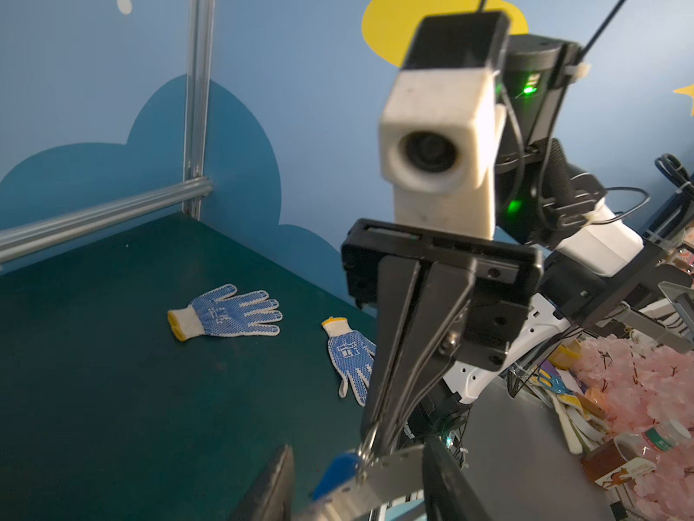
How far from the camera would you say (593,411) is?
721 mm

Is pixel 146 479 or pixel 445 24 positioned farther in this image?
pixel 146 479

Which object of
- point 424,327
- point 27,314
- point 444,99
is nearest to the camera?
point 444,99

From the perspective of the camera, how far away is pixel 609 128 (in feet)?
1.746

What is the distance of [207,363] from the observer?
0.511 metres

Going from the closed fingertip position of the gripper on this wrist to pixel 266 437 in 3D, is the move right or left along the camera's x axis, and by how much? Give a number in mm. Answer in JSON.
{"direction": "left", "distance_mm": 131}

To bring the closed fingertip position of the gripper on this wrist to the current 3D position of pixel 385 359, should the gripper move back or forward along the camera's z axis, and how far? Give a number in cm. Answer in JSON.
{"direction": "forward", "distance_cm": 3.8}

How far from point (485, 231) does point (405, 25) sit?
581mm

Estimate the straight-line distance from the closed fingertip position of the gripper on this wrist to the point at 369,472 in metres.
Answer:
0.023

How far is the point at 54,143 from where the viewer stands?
1.717 feet

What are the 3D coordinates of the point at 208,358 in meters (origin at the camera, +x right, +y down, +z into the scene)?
(-0.249, 0.167, 0.520)

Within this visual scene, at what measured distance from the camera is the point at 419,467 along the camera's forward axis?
9.9 centimetres

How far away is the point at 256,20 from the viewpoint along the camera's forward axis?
654 mm

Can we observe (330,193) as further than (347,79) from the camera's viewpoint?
Yes

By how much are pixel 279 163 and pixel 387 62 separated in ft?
1.049

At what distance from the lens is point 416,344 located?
0.125 meters

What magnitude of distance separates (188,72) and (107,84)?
0.607 feet

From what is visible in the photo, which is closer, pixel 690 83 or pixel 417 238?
pixel 417 238

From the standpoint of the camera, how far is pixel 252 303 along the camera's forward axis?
2.138 feet

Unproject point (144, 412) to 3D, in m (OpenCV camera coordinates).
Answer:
(-0.297, 0.208, 0.417)

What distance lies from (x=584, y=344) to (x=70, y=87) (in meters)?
1.323

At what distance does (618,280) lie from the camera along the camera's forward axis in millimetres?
349

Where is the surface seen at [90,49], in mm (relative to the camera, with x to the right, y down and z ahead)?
(-416, -318, 524)

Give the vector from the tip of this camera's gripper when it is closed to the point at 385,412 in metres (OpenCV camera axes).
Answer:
(0.015, 0.000, 0.028)

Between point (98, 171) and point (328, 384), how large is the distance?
1.961ft

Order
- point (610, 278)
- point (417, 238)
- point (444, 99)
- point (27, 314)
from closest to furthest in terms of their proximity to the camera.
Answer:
point (444, 99), point (417, 238), point (610, 278), point (27, 314)

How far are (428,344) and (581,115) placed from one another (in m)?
0.627
